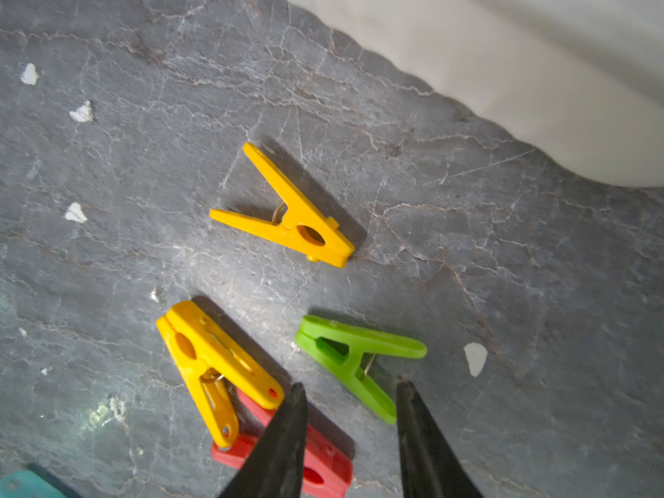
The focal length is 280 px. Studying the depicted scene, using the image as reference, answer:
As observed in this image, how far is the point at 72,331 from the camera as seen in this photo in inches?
5.29

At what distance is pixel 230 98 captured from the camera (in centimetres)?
11.7

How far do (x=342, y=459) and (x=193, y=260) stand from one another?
0.099 metres

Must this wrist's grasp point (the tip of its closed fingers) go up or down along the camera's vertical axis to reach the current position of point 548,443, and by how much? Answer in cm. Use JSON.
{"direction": "down", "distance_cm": 2.2}

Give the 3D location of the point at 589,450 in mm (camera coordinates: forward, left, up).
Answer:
(105, -99, -72)

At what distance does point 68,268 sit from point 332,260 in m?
0.123

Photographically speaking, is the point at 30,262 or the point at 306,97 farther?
the point at 30,262

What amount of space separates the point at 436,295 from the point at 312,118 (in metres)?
0.082

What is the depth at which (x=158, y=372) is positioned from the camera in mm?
129

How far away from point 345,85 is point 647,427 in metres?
0.167

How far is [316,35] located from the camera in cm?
10.9

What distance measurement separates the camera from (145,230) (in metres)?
0.126

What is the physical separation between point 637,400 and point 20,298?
0.859ft

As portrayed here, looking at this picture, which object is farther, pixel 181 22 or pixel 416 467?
pixel 181 22

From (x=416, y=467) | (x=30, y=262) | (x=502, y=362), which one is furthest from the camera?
(x=30, y=262)

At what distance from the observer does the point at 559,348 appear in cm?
10.4

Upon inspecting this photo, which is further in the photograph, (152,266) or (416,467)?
(152,266)

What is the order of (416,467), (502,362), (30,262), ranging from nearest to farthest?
(416,467)
(502,362)
(30,262)

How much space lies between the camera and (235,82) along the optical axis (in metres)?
0.116

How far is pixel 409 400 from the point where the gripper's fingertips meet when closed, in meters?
0.022

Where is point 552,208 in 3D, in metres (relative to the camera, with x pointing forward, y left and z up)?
(0.101, -0.083, 0.014)

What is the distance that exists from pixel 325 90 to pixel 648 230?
0.130 meters

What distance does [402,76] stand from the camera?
0.344 ft

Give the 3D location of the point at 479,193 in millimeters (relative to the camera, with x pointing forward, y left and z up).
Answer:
(104, -56, 20)

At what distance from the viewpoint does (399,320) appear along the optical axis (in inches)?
4.41

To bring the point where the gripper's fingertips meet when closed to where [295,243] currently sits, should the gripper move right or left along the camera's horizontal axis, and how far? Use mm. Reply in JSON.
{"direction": "left", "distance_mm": 19}

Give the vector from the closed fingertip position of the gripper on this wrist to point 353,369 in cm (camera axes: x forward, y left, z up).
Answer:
(1.0, -0.3, 0.6)
